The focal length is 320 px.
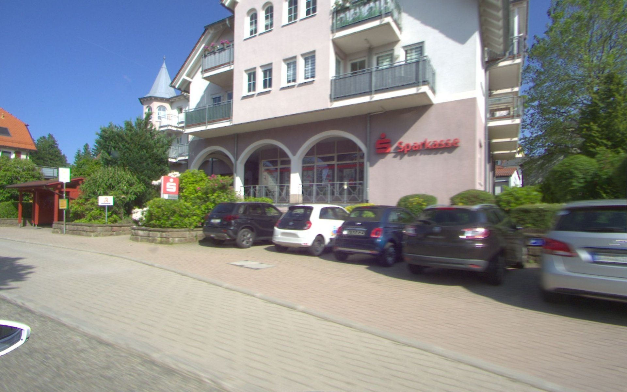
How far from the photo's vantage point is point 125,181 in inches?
685

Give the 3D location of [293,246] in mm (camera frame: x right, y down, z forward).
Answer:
(-629, 1290, 9669)

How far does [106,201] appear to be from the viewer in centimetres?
1567

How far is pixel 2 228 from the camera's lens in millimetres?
18169

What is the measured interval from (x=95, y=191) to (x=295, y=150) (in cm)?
1076

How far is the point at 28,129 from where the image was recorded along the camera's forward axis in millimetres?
36316

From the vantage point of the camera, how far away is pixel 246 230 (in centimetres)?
1120

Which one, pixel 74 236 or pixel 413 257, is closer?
pixel 413 257

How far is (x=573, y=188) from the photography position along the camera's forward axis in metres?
11.2

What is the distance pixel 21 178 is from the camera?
22.1m

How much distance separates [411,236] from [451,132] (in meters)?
7.81

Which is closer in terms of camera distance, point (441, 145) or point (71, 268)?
point (71, 268)

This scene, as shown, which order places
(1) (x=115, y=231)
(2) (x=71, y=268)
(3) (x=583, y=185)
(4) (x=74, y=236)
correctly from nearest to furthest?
(2) (x=71, y=268), (3) (x=583, y=185), (4) (x=74, y=236), (1) (x=115, y=231)

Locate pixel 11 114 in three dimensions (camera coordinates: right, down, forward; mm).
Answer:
(-34443, -9549, 36569)

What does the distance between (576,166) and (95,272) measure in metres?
14.9

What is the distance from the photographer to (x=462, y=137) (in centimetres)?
1223

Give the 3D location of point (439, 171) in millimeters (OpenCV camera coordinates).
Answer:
(4945, -1164, 12644)

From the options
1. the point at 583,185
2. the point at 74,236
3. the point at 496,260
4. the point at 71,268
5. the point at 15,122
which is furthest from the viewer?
the point at 15,122

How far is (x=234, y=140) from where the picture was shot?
18464 millimetres

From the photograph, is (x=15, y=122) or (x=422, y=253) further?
(x=15, y=122)

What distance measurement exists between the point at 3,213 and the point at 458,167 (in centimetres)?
2765

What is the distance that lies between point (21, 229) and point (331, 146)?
17831 millimetres

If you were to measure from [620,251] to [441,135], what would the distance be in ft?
30.5
